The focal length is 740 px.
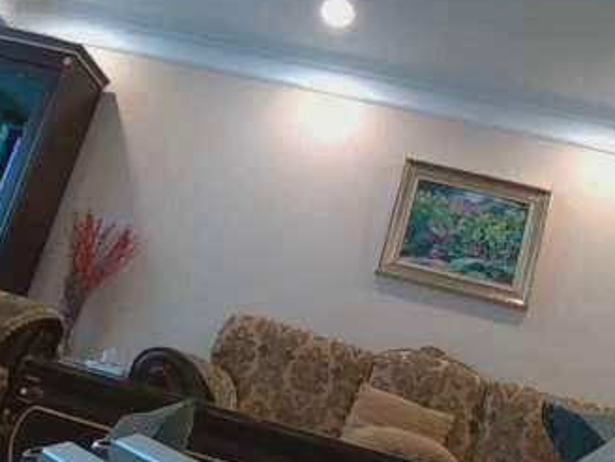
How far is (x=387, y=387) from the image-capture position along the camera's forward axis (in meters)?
3.383

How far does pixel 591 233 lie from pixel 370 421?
5.163ft

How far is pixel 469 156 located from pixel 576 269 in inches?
32.49

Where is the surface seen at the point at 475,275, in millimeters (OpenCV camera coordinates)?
(875, 230, 3789)

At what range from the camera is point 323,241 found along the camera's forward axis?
3934 millimetres

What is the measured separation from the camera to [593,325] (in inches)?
143.61

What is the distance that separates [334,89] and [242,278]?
120.0 centimetres

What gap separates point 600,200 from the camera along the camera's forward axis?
3839 millimetres

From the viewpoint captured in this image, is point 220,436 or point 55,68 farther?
point 55,68

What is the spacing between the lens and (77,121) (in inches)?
162.59

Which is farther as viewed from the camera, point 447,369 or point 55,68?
point 55,68

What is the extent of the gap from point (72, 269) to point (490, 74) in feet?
8.039

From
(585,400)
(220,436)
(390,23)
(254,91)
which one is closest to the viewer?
(220,436)

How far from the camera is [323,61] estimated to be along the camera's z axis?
166.94 inches

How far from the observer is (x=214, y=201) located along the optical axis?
4.065 m

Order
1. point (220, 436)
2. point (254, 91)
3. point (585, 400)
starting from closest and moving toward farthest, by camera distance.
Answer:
point (220, 436) → point (585, 400) → point (254, 91)

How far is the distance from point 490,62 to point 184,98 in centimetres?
172.5

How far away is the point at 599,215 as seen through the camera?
3.818 metres

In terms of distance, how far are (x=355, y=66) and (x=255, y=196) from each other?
0.945 meters

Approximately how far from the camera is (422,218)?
12.814 feet

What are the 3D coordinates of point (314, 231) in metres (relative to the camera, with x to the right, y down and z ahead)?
(0.040, 0.007, 3.954)

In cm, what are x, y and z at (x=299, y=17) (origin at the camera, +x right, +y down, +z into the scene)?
(-4.1, -114.5, 398.2)
